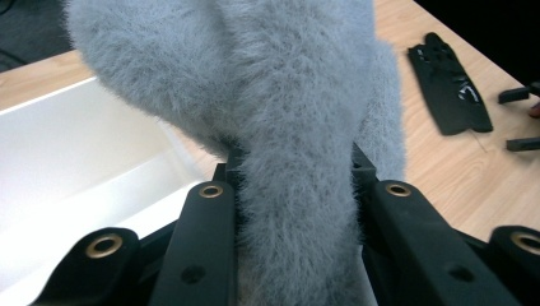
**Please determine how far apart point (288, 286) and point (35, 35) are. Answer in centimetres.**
~180.8 centimetres

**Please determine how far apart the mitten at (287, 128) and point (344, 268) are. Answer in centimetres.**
~4.2 centimetres

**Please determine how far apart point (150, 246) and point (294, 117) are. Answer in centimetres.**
~5.0 centimetres

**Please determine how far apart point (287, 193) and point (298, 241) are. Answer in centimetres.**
~1.3 centimetres

